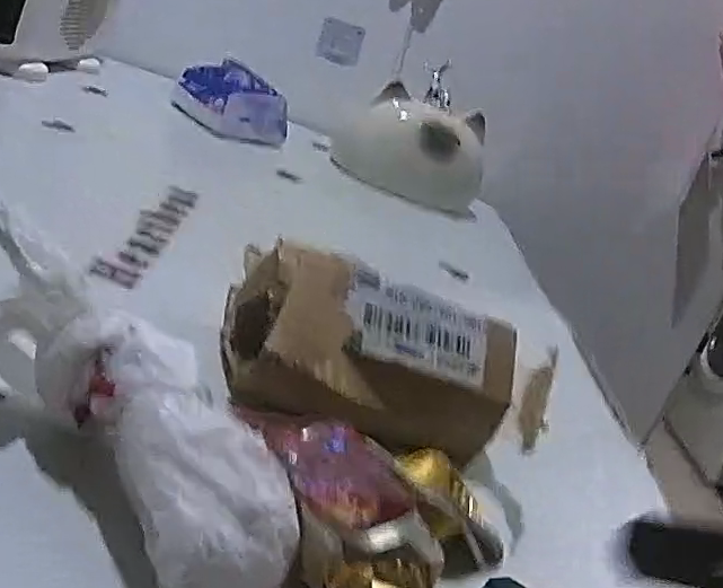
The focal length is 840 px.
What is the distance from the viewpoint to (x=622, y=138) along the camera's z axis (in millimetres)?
1121

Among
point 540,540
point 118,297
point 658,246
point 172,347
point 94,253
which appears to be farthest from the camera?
point 658,246

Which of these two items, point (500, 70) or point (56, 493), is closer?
point (56, 493)

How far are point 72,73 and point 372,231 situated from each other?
1.370 ft

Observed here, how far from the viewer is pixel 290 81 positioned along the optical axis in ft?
3.61

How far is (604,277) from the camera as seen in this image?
1.19 metres

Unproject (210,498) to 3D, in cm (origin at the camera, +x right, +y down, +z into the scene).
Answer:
(-4.4, 6.0, 24.0)

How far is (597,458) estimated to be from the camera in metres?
0.50

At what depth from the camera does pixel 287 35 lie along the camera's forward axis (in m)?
1.08

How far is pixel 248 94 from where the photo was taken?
867 mm

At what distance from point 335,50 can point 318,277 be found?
781 mm

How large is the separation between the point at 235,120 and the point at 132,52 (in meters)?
0.31

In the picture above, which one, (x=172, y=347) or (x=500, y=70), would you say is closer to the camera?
(x=172, y=347)

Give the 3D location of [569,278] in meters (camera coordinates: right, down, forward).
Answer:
(0.299, -0.027, 1.186)

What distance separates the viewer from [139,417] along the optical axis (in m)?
0.26

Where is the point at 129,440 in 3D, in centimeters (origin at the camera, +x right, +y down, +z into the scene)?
(-7.1, 4.5, 25.0)

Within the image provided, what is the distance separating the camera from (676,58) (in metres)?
1.08

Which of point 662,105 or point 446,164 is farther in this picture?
point 662,105

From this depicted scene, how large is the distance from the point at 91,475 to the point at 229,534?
0.245 ft

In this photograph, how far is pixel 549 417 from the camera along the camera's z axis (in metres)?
0.53

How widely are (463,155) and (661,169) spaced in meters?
0.38

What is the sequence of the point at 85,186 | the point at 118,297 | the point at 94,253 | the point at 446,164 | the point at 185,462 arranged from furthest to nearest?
1. the point at 446,164
2. the point at 85,186
3. the point at 94,253
4. the point at 118,297
5. the point at 185,462

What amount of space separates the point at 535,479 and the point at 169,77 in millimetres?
834
